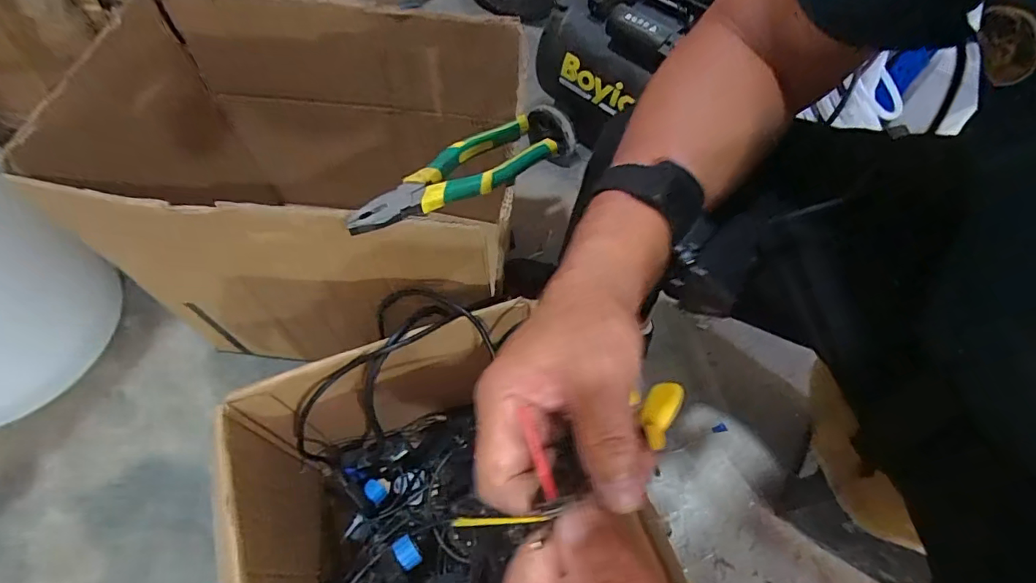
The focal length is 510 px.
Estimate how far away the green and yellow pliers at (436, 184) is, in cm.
45.8
